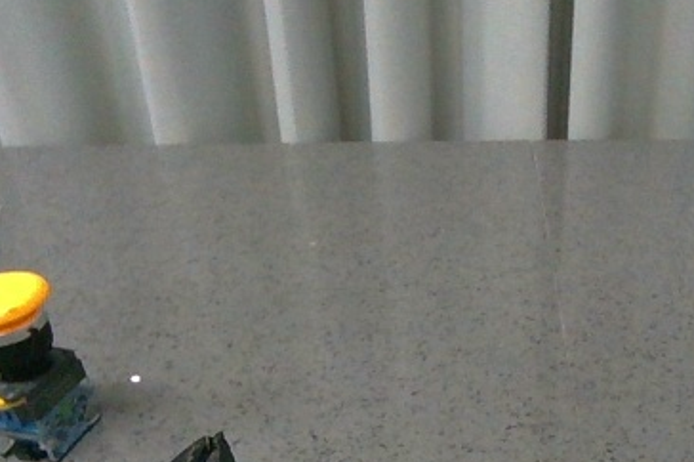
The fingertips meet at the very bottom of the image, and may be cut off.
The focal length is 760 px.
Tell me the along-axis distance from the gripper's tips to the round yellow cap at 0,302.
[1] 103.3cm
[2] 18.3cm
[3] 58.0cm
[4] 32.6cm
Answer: [2]
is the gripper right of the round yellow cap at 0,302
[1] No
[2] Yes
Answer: [2]
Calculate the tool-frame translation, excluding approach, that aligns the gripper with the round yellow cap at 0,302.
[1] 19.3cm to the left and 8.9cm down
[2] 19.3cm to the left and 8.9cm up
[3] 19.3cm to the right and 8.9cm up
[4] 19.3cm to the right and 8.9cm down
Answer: [1]
